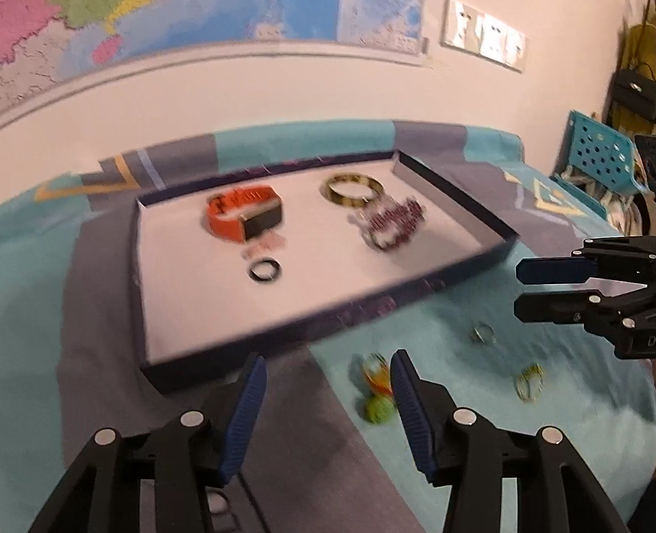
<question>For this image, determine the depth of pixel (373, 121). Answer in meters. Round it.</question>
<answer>0.41m</answer>
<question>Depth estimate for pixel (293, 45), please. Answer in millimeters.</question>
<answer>302mm</answer>
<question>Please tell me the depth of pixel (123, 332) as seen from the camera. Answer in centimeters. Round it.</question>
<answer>17cm</answer>
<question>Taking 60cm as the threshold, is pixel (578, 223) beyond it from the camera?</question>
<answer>No</answer>
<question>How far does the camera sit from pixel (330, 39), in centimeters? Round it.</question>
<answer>31cm</answer>
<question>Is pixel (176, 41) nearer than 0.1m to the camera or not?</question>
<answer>No</answer>
